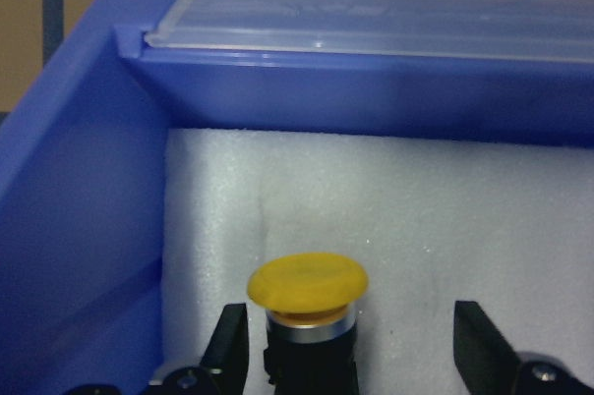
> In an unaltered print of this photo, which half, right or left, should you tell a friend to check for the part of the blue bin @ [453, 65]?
right
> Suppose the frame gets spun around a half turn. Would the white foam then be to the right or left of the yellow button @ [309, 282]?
left
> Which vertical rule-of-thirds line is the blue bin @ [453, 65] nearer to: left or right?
right
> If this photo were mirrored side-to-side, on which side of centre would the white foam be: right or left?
left
